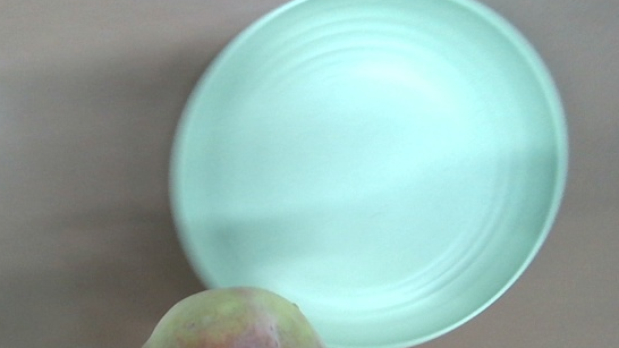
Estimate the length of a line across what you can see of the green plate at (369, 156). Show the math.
Real size ≈ 22.7 cm
Edges: (204, 74), (541, 244)
Apparent size = √((541 - 204)² + (244 - 74)²) = 377 px
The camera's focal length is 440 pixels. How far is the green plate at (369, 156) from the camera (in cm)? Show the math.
Distance = focal length · real size / apparent size = 440 · 22.7 / 377 = 26.5 cm
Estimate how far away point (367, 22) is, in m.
0.24
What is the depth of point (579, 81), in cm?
25.3
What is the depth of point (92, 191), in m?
0.29
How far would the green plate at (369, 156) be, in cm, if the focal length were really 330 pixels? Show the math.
Distance = focal length · real size / apparent size = 330 · 22.7 / 377 = 19.9 cm
